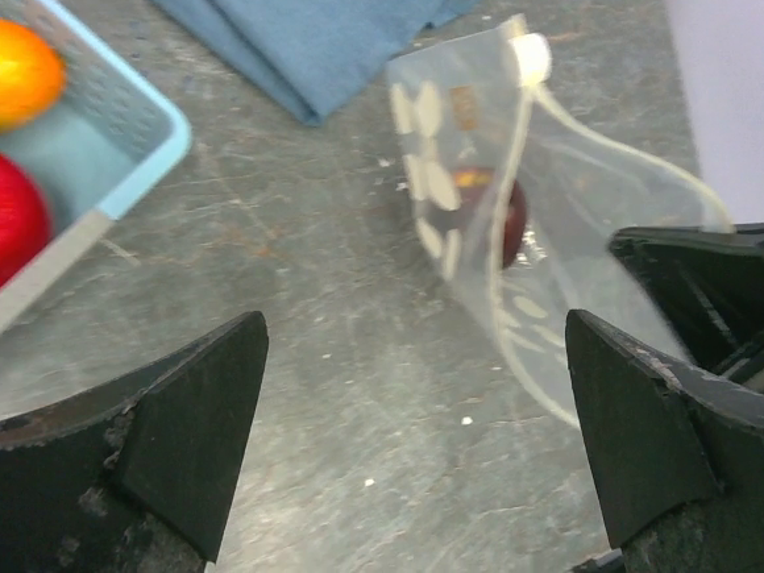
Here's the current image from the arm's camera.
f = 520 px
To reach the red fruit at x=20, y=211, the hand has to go left.
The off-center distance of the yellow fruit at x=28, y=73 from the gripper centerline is 18.6 cm left.
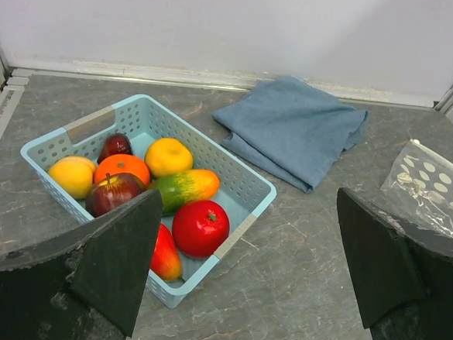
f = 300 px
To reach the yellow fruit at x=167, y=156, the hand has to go left.
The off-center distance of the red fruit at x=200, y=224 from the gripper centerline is 6.4 cm left.
